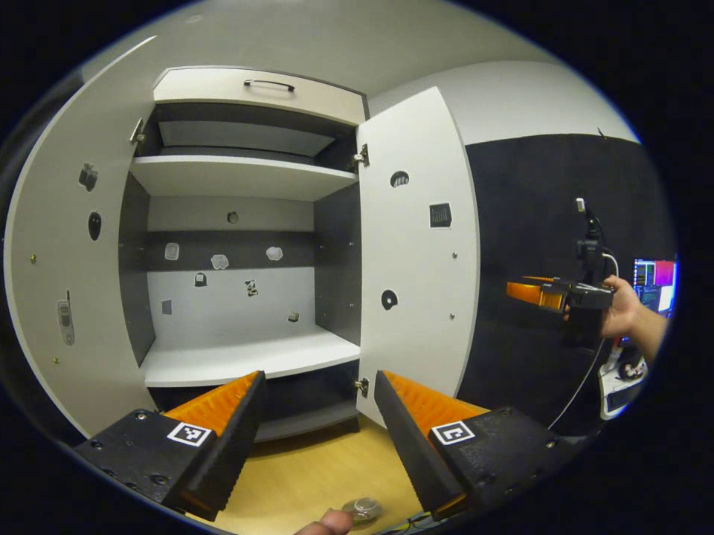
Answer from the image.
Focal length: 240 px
Camera distance of the cabinet located at x=240, y=253? I need it in inches. Leave out the unit. 23.2
Give the depth of the surface at x=335, y=140 relative to the camera. I need it in inches. Leave out the unit. 22.9
how far the surface at x=434, y=147 from the surface at x=303, y=183
I need it in inches. Leave out the unit. 12.7
What's farther from the viewpoint: the surface at x=310, y=251 or the surface at x=434, y=147? surface at x=310, y=251
Which sits further from the lens, the surface at x=314, y=201 or the surface at x=303, y=183? surface at x=314, y=201
What's the z-distance of the surface at x=453, y=312 from the camera? I need it in inches. Leave out the unit. 12.6
What distance separates the cabinet located at x=240, y=253 from the surface at x=335, y=140? I need it in inches. Leave out the unit. 17.7
